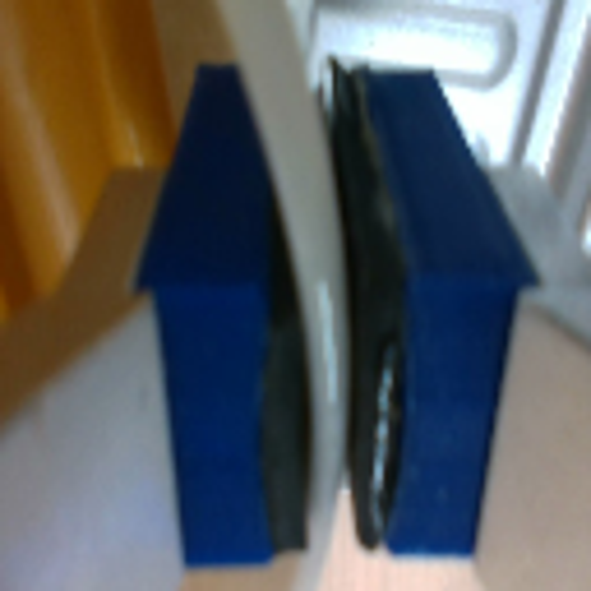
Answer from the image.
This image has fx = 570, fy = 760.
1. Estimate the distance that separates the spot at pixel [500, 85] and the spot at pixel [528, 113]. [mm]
About 15 mm.
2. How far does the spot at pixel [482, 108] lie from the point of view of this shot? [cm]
22.4 cm or so.
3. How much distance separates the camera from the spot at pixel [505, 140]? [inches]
9.0 in, roughly.
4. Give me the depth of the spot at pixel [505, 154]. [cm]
Its depth is about 23.2 cm.
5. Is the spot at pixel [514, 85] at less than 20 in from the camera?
yep
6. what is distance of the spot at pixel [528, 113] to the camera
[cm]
Close to 22.6 cm.
